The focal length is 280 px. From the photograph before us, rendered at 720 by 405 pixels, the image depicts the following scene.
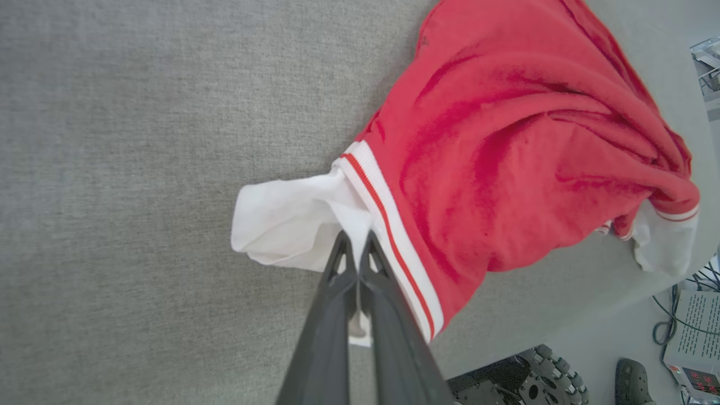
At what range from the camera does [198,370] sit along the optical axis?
0.13m

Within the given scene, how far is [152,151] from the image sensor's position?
118 mm

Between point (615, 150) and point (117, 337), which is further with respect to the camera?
point (615, 150)

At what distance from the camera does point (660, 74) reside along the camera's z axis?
29.7 cm

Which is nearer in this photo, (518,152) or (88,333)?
(88,333)

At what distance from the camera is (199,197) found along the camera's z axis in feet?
0.41

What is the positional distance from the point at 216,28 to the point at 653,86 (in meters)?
0.42

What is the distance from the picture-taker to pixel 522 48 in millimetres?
186

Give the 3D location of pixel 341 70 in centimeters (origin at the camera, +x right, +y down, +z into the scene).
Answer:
(-1.1, -7.1, 16.1)

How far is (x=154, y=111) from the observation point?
11.8 cm

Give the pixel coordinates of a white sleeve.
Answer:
(287, 219)

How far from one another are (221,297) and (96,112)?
0.314ft

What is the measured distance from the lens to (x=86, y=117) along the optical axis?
0.11 metres

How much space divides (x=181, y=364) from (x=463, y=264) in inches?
6.00

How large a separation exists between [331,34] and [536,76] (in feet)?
0.46

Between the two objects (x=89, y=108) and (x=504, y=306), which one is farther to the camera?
(x=504, y=306)

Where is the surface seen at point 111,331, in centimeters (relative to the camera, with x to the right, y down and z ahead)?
(-10.5, 5.9, 11.0)

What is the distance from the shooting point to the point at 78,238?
0.11 m
